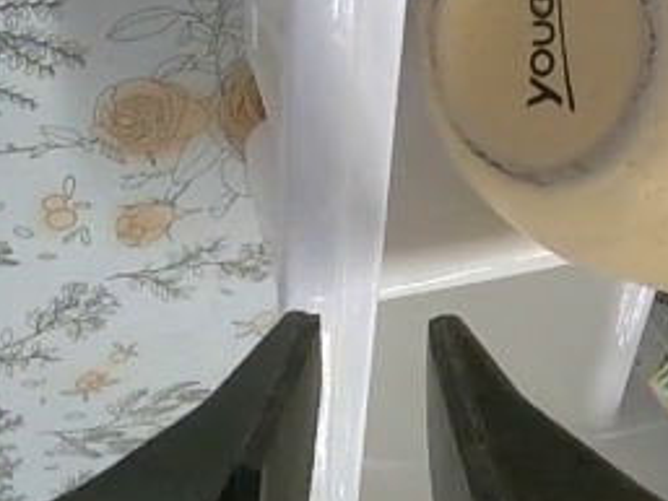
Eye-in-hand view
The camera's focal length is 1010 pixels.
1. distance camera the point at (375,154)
15.1 centimeters
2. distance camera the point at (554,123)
16.8 centimeters
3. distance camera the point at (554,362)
27.6 centimeters
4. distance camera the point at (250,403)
10.3 centimeters
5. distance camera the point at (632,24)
15.4 centimeters
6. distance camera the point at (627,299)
26.2 centimeters
